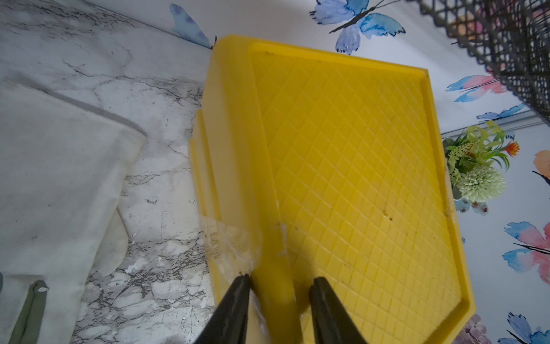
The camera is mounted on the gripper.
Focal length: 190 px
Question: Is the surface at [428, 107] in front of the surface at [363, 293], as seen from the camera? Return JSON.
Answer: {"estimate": false}

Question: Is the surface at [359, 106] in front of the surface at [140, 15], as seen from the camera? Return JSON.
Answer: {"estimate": true}

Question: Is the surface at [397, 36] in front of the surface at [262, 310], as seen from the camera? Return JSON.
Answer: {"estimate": false}

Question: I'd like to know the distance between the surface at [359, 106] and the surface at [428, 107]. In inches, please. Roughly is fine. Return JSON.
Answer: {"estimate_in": 3}

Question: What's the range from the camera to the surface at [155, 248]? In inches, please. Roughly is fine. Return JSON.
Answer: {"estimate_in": 10}

